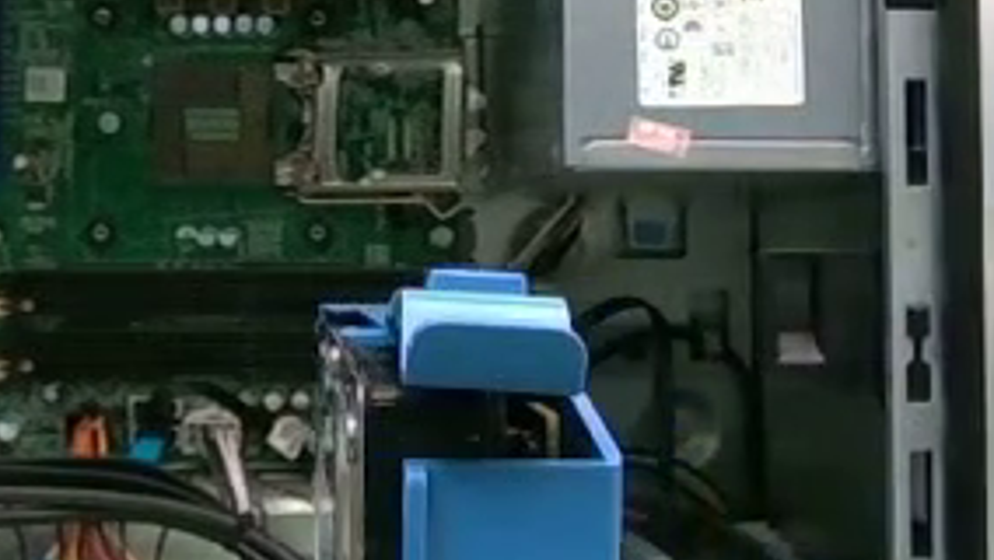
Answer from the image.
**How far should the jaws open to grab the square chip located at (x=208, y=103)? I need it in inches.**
1.6

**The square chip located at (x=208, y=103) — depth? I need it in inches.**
18.8

